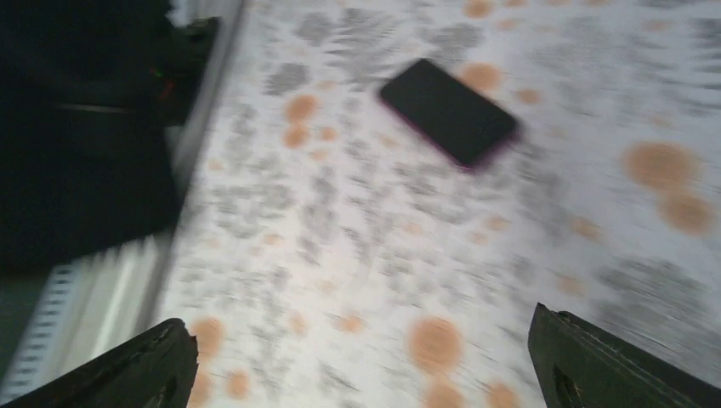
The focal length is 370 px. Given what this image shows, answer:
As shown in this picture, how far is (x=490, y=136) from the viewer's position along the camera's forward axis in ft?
1.056

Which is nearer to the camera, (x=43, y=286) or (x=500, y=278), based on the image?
(x=500, y=278)

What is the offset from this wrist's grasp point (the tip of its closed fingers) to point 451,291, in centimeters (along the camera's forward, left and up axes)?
(18.5, -6.7, -3.1)

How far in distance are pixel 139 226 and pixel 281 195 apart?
0.504 ft

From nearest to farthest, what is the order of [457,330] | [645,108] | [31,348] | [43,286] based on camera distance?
[457,330]
[645,108]
[31,348]
[43,286]

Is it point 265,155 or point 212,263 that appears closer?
point 212,263

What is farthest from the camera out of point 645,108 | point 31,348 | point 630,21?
point 31,348

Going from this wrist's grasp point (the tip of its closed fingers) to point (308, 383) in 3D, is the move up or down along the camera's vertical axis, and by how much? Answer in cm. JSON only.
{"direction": "down", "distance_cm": 10.2}

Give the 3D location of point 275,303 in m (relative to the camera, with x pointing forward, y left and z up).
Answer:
(0.319, 0.075, -0.084)

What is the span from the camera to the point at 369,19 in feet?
1.496

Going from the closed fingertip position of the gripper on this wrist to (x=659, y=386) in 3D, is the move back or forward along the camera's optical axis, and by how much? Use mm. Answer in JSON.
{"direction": "back", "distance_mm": 36}

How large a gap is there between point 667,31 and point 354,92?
11.76 inches

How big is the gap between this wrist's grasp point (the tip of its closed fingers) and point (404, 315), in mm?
196

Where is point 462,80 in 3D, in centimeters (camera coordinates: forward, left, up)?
(37.0, -10.3, 12.9)

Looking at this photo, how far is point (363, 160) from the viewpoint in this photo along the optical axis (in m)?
0.361

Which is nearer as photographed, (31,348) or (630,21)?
(630,21)

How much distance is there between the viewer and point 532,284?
266 millimetres

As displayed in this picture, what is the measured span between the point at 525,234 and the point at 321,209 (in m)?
0.179

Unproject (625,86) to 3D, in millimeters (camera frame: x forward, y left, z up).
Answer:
(316, -230, 106)

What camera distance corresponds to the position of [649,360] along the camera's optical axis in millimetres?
65

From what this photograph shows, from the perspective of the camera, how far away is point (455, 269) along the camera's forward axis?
0.943 feet

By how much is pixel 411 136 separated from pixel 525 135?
103 mm

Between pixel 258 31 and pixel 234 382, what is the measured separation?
0.451 metres

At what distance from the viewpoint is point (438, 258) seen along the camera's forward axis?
0.968ft

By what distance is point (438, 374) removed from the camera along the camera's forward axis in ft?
0.846

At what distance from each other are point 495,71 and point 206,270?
0.348 metres

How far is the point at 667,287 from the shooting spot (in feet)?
0.792
